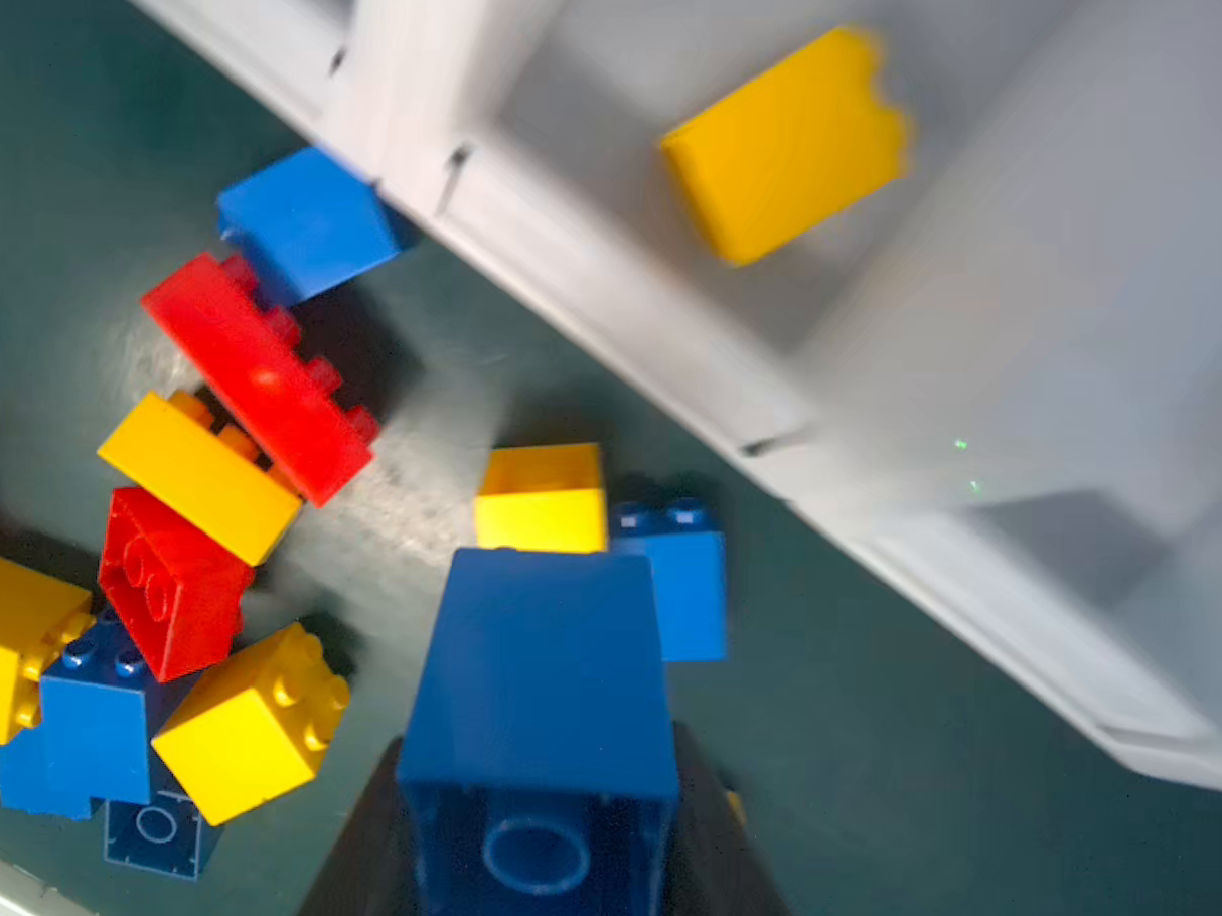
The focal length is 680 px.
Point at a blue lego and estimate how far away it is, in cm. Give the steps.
Location: (540, 758)
Edge pixels: (403, 743), (675, 764)
Size in the image = √((675 − 403)² + (764 − 743)²) = 273 px
Real size ≈ 3.1 cm
Distance from the camera = focal length × real size ÷ size in the image = 680 × 3.1 ÷ 273 = 7.7 cm
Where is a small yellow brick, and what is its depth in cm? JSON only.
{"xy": [245, 741], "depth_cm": 19.5}
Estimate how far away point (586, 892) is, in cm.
8.6
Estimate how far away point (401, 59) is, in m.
0.118
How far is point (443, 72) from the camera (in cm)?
11.6
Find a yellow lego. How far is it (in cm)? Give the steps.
Location: (801, 141)
Edge pixels: (754, 78), (834, 214)
Size in the image = √((834 − 754)² + (214 − 78)²) = 158 px
Real size ≈ 3.2 cm
Distance from the camera = focal length × real size ÷ size in the image = 680 × 3.2 ÷ 158 = 13.8 cm
